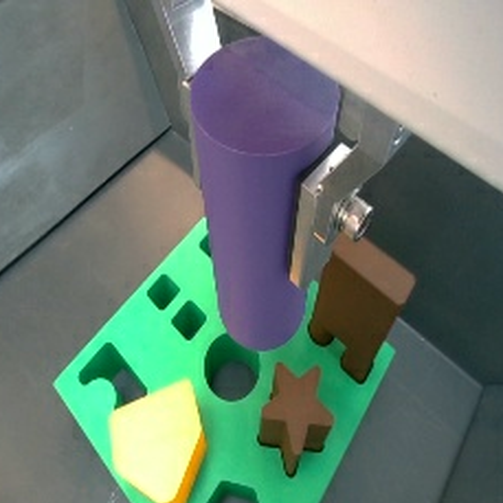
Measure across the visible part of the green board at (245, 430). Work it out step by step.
Real span ≈ 23.2 cm
Endpoints: (100, 331), (325, 484)
Apparent span = √((325 - 100)² + (484 - 331)²) = 272 px
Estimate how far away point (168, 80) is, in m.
0.503
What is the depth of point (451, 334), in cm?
35.9
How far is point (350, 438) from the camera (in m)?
0.291
